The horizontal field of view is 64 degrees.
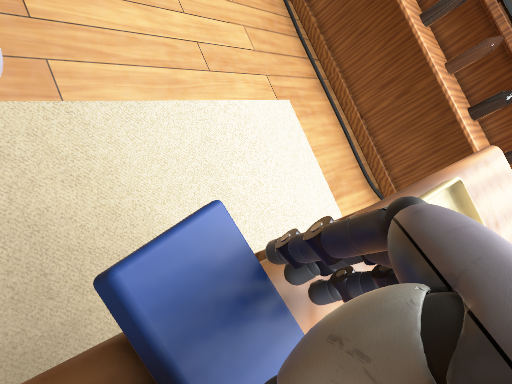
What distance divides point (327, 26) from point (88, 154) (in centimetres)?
169.8

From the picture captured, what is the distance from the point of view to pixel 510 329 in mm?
62

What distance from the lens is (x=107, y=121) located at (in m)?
1.156

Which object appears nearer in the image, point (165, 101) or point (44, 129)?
point (44, 129)

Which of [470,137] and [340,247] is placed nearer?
[340,247]

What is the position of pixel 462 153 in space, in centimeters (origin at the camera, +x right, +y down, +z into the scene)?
(100.1, -18.7, 199.0)

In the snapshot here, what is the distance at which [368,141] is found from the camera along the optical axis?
223.8cm

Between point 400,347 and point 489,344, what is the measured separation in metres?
0.014

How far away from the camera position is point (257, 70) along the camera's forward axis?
1837 mm

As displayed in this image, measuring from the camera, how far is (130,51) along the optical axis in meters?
1.334

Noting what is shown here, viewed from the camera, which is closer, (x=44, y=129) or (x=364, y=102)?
(x=44, y=129)

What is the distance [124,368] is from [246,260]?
0.192 feet

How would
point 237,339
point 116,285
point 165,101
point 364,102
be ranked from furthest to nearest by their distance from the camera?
point 364,102
point 165,101
point 237,339
point 116,285

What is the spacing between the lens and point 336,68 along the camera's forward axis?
7.479 feet

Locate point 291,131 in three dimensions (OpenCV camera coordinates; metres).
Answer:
(0.158, -0.269, 1.825)

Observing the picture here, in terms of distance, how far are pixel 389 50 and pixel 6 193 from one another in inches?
74.04

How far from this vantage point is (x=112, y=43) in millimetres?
1293

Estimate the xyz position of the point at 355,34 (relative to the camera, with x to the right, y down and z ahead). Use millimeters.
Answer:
(535, -847, 2208)

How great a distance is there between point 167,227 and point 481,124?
1.564 m

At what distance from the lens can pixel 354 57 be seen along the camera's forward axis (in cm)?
223.4

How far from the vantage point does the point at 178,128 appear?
1.341m

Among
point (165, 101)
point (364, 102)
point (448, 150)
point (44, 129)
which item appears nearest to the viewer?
point (44, 129)

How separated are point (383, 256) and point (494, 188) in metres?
0.516
